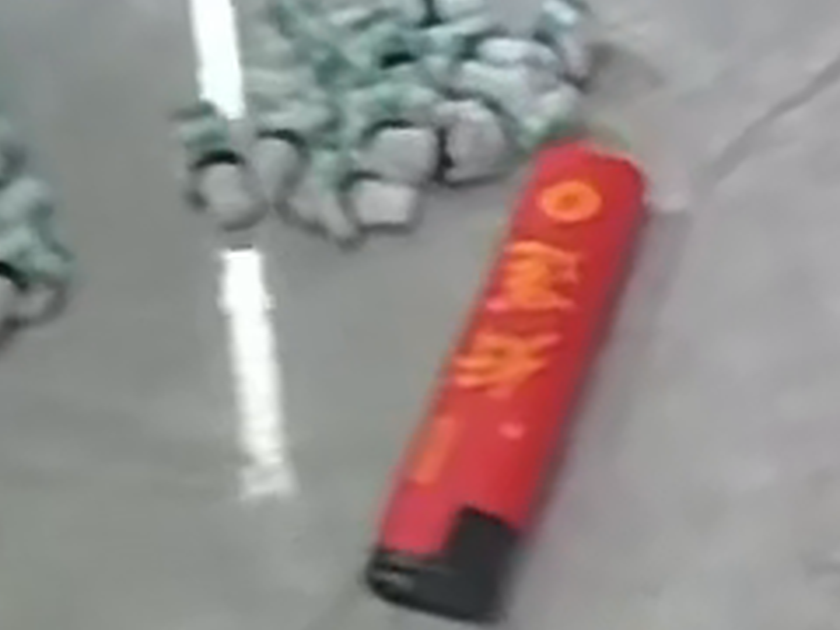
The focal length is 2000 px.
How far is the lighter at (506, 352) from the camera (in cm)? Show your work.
Endpoints: (610, 148), (415, 610)
True size ≈ 7.2 cm
Size in pixels = √((610 − 415)² + (610 − 148)²) = 501 px
Depth = focal length × true size / size in pixels = 2000 × 7.2 / 501 = 28.7 cm
